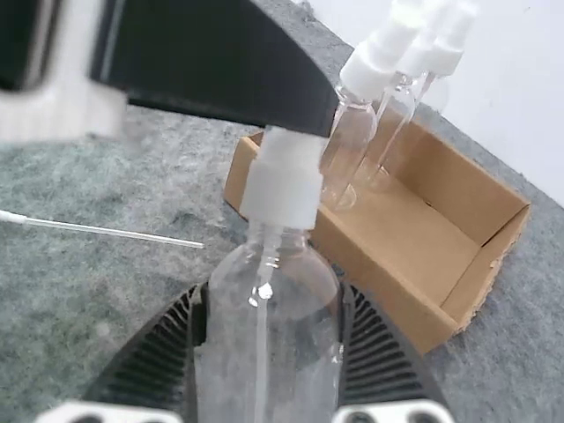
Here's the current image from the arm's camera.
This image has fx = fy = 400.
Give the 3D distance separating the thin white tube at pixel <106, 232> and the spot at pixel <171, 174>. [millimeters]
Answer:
about 60 millimeters
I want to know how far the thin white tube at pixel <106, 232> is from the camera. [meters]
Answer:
about 0.223 meters
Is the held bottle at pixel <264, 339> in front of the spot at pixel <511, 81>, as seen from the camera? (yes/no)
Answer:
yes
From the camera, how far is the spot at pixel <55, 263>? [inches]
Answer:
about 8.0 inches
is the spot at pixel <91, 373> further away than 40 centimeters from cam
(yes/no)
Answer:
no
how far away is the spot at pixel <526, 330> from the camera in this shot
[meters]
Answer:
about 0.264 meters
